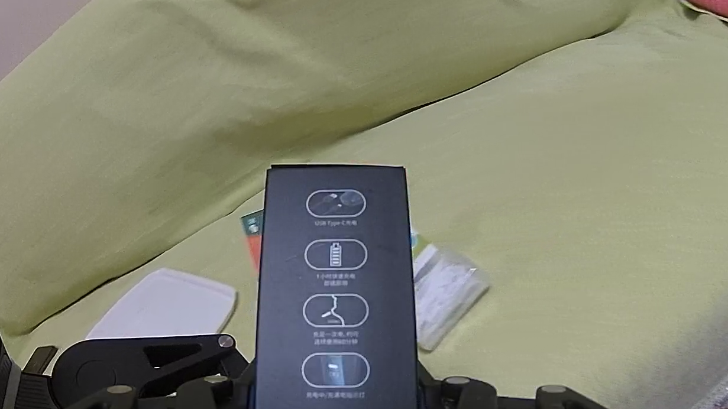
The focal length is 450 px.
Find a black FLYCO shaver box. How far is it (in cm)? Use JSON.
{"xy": [336, 313], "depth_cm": 10.8}
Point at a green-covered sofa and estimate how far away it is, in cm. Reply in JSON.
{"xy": [552, 159], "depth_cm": 49.0}
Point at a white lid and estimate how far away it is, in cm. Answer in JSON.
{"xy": [168, 307], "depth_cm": 58.3}
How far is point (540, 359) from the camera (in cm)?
32.3
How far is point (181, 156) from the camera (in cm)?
70.2
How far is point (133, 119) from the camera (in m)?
0.663
